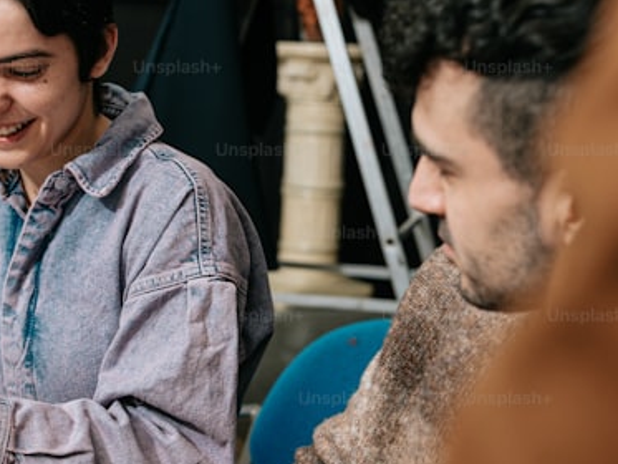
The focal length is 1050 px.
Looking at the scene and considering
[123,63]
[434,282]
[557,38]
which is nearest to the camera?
[557,38]

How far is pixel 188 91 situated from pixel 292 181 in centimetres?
33

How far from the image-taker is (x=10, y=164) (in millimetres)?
971

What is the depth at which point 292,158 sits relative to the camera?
155 cm

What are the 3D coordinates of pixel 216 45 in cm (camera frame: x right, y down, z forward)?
(-11, -23, 127)

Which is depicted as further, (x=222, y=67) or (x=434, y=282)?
(x=222, y=67)

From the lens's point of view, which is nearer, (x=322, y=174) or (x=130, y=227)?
(x=130, y=227)

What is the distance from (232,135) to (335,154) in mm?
266

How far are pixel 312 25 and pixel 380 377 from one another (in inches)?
27.7

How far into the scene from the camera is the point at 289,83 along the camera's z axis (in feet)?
4.61

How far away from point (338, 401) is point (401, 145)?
0.49 m

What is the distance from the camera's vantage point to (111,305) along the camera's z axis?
970 mm

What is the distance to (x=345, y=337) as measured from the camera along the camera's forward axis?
43.4 inches

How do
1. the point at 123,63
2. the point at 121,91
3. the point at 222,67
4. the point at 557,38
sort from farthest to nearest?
the point at 123,63 > the point at 222,67 > the point at 121,91 > the point at 557,38

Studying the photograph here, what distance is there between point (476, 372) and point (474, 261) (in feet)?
0.36

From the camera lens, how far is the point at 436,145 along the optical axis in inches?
28.7

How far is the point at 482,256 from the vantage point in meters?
0.72

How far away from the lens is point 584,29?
2.19 ft

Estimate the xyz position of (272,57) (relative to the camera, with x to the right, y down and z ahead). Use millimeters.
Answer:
(-49, -237, 1426)

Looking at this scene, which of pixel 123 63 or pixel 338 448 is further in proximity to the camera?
pixel 123 63

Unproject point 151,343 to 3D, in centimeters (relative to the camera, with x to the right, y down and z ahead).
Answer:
(-14, 10, 91)

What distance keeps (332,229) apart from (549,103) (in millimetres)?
956

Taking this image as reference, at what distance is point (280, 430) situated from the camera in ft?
3.63
